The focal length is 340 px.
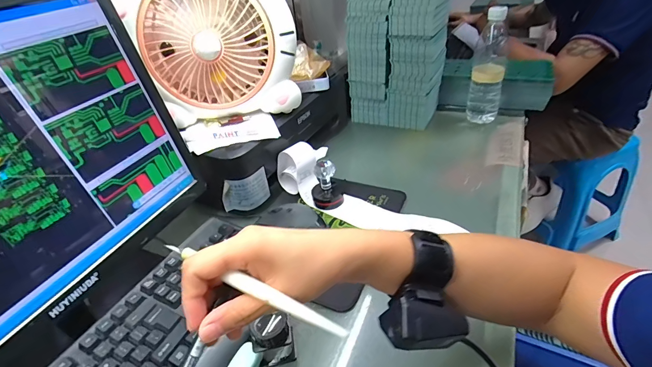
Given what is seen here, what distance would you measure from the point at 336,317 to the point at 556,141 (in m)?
0.97

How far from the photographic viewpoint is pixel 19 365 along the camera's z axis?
37.7cm

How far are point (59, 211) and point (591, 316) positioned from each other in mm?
519

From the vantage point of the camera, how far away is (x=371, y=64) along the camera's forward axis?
28.54 inches

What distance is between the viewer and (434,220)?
467 mm

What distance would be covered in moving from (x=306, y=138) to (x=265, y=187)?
159 millimetres

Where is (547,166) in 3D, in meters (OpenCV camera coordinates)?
(0.744, -0.056, 1.139)

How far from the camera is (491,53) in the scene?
0.69m

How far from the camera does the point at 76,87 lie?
14.67 inches

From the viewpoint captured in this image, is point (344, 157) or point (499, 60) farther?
point (344, 157)

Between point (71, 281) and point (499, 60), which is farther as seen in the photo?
point (499, 60)

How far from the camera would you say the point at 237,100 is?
56.3cm

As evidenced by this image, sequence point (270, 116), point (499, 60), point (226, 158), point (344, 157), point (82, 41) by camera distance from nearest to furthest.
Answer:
point (82, 41) → point (226, 158) → point (270, 116) → point (499, 60) → point (344, 157)

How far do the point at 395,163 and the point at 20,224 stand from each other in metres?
0.68

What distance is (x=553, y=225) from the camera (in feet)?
4.19

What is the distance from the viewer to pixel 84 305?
1.456 ft

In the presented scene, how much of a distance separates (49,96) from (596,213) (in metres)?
1.73

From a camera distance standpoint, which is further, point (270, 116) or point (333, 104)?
point (333, 104)

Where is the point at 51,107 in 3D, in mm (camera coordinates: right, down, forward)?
(-286, -79, 352)

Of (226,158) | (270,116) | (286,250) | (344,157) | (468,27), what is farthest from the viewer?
(468,27)

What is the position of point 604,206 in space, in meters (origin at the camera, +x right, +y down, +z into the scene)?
(1.087, 0.090, 1.323)

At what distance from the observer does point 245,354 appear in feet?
1.15
